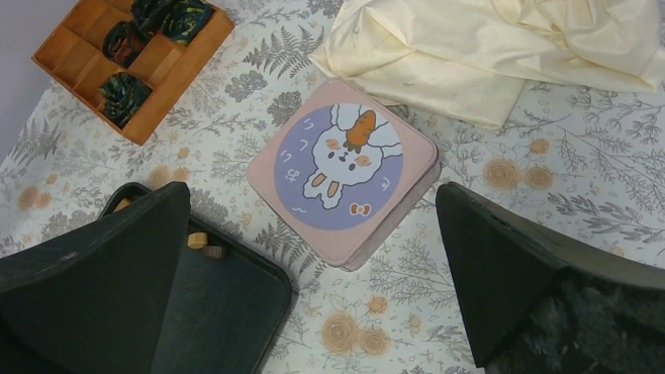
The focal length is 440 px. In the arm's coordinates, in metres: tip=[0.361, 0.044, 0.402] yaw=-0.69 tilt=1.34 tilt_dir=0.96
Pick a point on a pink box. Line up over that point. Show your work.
Pink box: at (342, 172)
Spot straight below the gripper: (434, 298)
Offset right in the image ≈ -0.087 m
Offset up in the image ≈ 0.143 m
Image right, in the arm's axes = (cos(yaw), sin(yaw)) = (cos(-0.69), sin(-0.69)) = (0.771, -0.637)
Image up, in the arm's axes = (-sin(yaw), cos(yaw)) = (0.637, 0.771)
Move = offset right × image right + offset up × image up = -0.087 × (0.771, -0.637) + 0.143 × (0.637, 0.771) = (0.024, 0.166) m
New position = tip + move = (0.361, 0.044) + (0.024, 0.166) = (0.385, 0.210) m
Length of the move = √(0.024² + 0.166²) = 0.168 m
Lined up to begin with (within 0.02 m)? 0.168 ≥ 0.02, so no
